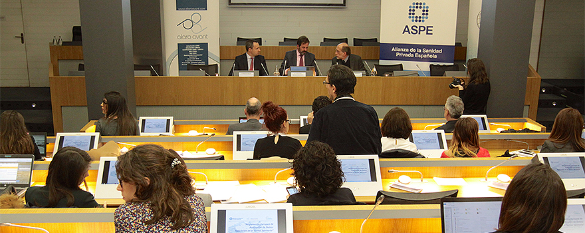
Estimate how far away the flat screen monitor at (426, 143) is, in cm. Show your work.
Edges: (410, 140), (446, 140)
Actual span ≈ 34.5 cm
Apparent span = 446 - 410 = 36 px
Focal length ≈ 430 px
Distance = focal length * actual span / apparent span = 430 * 34.5 / 36 = 412.1 cm
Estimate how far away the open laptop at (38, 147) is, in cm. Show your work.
Edges: (38, 132), (38, 160)
Actual span ≈ 24.9 cm
Apparent span = 160 - 132 = 28 px
Distance = focal length * actual span / apparent span = 430 * 24.9 / 28 = 382.4 cm
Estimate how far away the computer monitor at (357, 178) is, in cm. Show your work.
Edges: (342, 186), (382, 185)
Actual span ≈ 27.3 cm
Apparent span = sqrt((382 - 342)^2 + (186 - 185)^2) = 40 px
Distance = focal length * actual span / apparent span = 430 * 27.3 / 40 = 293.5 cm
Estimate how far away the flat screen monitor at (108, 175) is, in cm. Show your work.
Edges: (108, 156), (108, 198)
Actual span ≈ 28.7 cm
Apparent span = 198 - 156 = 42 px
Distance = focal length * actual span / apparent span = 430 * 28.7 / 42 = 293.8 cm
